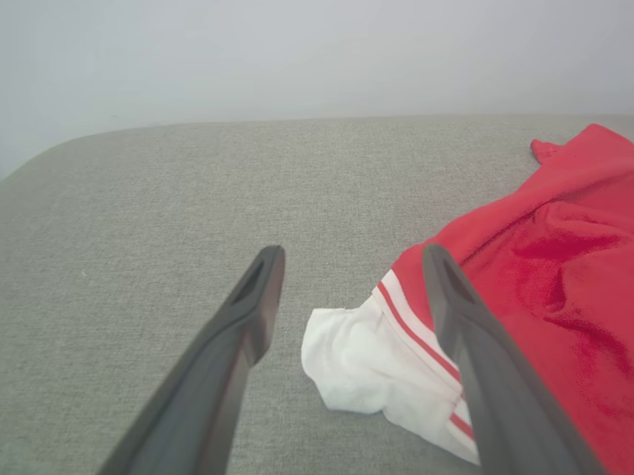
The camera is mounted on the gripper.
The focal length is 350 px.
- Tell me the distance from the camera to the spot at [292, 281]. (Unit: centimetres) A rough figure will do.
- 24 cm
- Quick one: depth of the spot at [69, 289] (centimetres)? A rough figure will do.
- 26 cm
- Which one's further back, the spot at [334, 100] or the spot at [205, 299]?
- the spot at [334, 100]
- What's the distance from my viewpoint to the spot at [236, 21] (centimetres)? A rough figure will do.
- 53 cm
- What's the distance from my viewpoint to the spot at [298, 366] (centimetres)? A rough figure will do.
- 20 cm
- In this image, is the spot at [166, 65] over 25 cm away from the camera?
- yes
